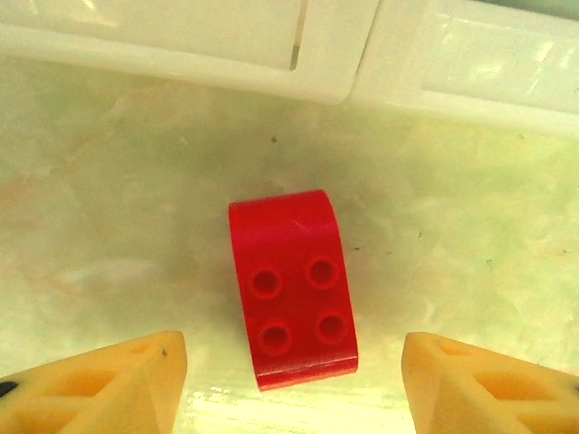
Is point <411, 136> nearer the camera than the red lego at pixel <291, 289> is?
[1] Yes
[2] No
[2] No
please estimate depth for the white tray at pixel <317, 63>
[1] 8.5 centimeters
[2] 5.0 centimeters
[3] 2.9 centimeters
[1] 8.5 centimeters
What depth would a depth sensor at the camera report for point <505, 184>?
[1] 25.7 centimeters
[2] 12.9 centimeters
[2] 12.9 centimeters
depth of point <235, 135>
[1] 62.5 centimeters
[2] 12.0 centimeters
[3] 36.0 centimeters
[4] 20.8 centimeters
[2] 12.0 centimeters
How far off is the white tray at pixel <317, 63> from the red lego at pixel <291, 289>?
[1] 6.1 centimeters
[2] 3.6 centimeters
[1] 6.1 centimeters
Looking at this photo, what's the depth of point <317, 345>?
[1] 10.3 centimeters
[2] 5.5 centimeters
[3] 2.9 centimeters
[1] 10.3 centimeters
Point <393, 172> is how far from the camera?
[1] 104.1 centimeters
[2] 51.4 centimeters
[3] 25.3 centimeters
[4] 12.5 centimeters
[4] 12.5 centimeters
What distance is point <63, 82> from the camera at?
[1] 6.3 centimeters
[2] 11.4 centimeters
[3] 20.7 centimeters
[2] 11.4 centimeters
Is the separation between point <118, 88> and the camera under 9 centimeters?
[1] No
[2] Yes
[1] No
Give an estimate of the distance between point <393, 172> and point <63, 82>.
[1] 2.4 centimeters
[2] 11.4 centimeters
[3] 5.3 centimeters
[2] 11.4 centimeters
